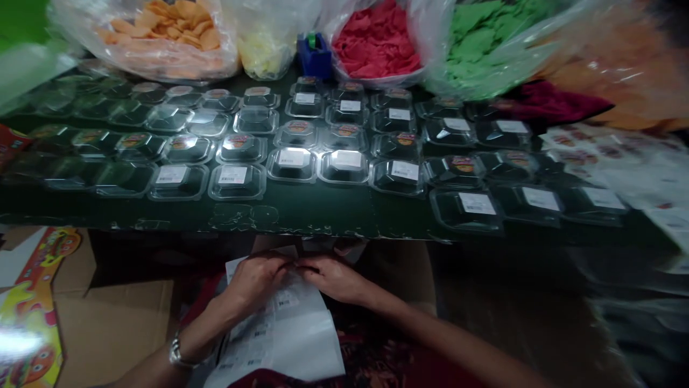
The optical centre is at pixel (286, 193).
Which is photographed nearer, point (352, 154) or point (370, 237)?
point (370, 237)

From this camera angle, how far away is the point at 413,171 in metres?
0.250

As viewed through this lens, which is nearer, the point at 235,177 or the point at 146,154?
the point at 235,177

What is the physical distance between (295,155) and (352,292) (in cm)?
26.8

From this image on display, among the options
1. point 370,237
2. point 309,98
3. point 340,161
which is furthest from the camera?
point 309,98

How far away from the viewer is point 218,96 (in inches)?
13.60

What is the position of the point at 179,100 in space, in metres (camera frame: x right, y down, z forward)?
(-0.236, -0.272, 0.370)

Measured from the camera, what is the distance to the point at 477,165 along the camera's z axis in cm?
28.9

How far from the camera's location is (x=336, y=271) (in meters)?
0.238

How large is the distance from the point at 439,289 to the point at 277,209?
1.098 meters

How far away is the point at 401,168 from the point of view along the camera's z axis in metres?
0.253

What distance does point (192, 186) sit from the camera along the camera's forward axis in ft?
0.888

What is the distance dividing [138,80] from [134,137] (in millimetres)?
306

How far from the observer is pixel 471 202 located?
0.229 metres

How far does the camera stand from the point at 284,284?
0.296 m

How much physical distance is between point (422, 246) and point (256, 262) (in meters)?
0.371

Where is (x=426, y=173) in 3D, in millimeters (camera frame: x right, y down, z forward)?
(229, -43, 276)

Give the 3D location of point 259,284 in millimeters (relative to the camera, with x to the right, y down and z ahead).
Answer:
(-36, 159, 222)

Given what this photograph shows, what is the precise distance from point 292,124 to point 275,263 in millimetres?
305

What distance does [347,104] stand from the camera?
329 millimetres

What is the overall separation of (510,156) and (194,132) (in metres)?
0.553

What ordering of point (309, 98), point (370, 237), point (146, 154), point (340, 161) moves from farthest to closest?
point (309, 98), point (146, 154), point (340, 161), point (370, 237)

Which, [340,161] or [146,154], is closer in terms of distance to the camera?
[340,161]
